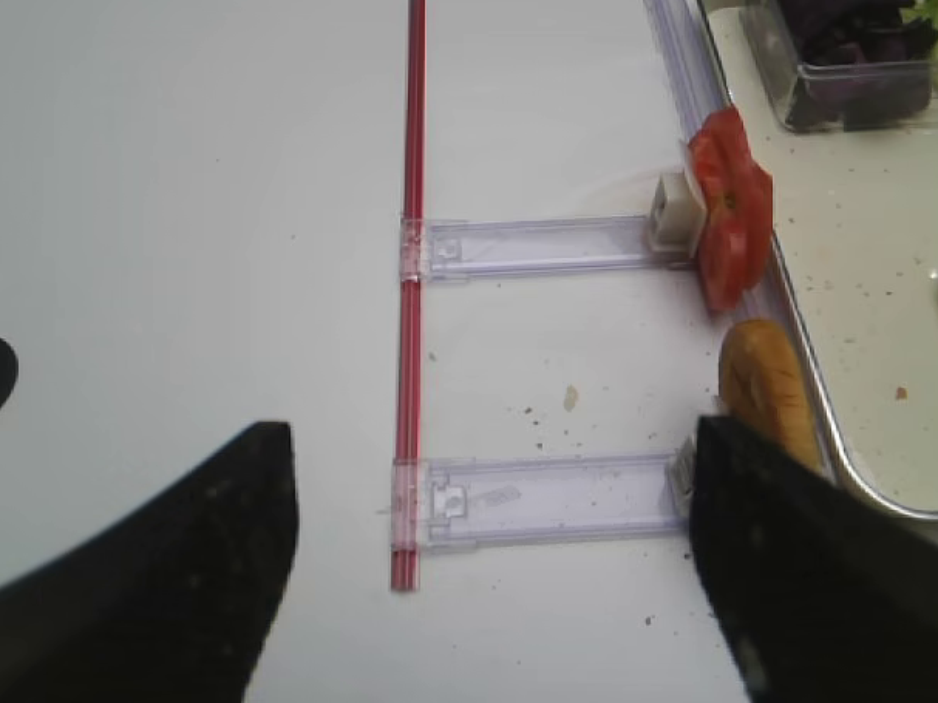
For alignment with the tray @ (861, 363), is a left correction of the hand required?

no

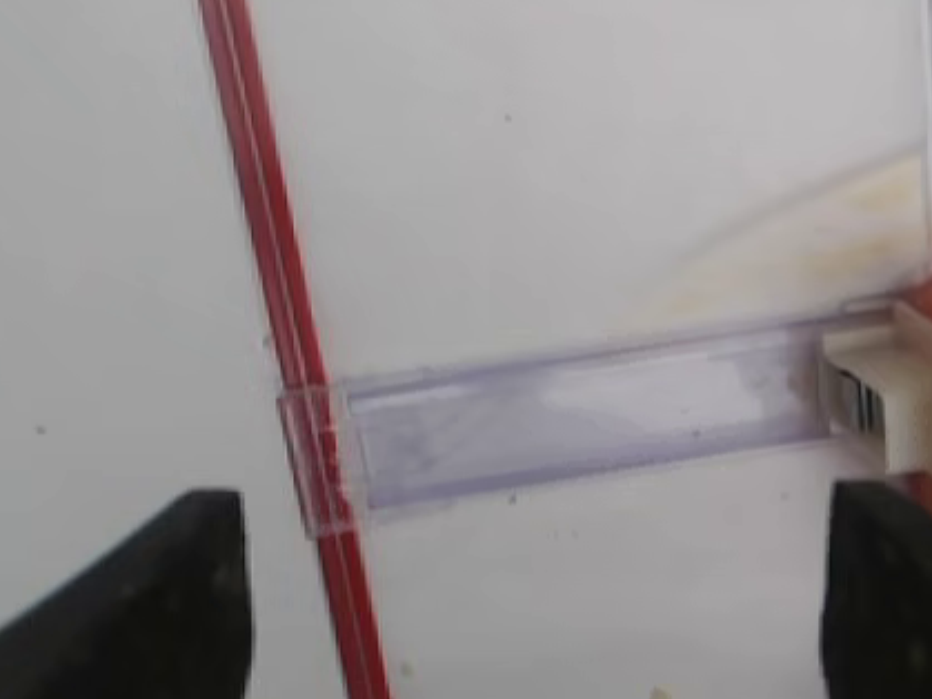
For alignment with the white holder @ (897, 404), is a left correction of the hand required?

no

